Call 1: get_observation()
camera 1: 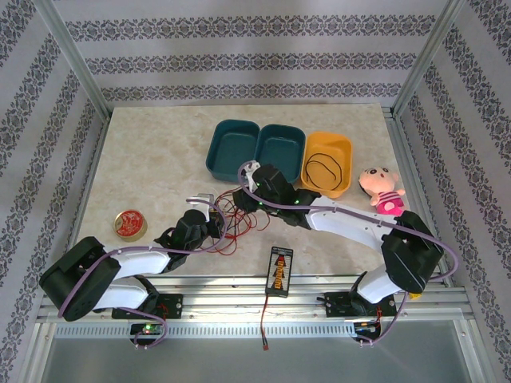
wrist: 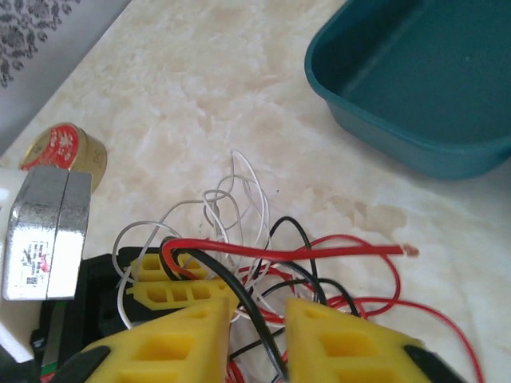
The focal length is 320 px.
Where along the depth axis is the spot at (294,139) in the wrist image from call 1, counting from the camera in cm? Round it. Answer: 29 cm
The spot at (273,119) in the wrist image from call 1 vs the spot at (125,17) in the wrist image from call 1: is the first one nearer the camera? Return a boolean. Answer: true
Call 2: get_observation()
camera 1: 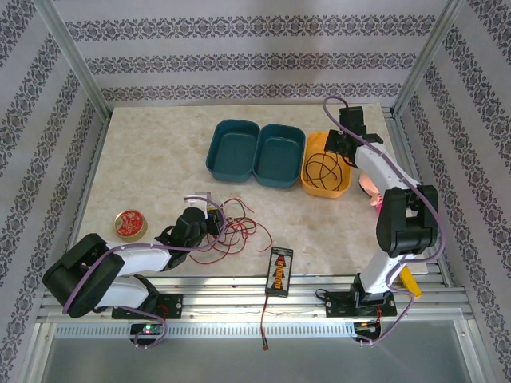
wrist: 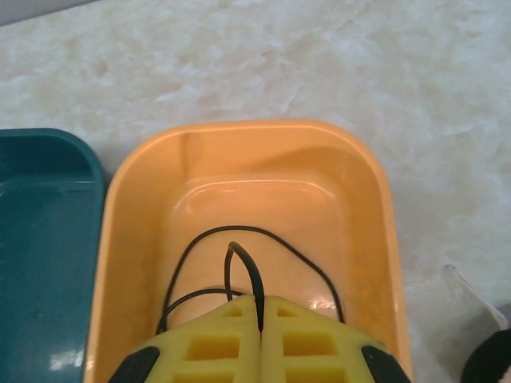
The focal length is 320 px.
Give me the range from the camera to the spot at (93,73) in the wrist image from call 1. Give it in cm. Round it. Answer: 47 cm
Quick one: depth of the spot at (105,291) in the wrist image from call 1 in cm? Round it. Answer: 16 cm
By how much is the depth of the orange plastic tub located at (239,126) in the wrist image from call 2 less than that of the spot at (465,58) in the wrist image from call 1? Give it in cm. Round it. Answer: 7 cm
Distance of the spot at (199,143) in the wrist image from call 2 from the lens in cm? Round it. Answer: 20 cm
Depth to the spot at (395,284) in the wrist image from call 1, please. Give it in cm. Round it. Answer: 22 cm
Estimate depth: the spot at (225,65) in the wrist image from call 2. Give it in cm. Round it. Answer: 28 cm
